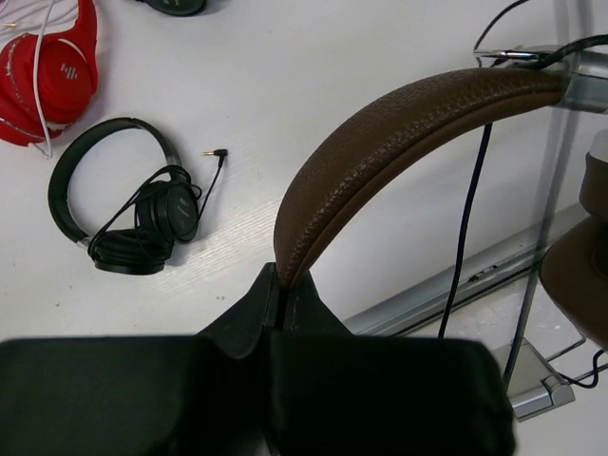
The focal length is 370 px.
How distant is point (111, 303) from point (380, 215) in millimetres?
316

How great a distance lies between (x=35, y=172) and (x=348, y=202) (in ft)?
1.499

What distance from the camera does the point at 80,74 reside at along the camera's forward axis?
0.378 m

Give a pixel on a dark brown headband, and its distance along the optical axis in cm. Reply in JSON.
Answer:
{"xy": [399, 124], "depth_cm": 10.0}

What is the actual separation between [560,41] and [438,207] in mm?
218

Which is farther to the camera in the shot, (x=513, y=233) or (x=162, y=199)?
(x=513, y=233)

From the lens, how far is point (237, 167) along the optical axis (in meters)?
0.411

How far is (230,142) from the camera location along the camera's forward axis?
1.349ft

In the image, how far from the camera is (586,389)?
390 mm

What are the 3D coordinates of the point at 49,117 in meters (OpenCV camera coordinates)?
(-0.253, -0.114, 0.368)

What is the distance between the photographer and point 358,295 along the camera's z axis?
0.407 metres

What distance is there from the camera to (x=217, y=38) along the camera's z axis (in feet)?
1.348

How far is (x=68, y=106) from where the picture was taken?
0.374 m

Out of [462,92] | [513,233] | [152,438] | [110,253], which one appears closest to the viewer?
[152,438]

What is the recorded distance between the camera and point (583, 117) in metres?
0.393

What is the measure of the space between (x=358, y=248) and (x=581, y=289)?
0.257 meters

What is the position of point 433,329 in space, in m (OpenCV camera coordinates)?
(0.139, 0.104, 0.397)

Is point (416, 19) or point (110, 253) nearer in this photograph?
point (110, 253)

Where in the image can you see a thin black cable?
[467,210]
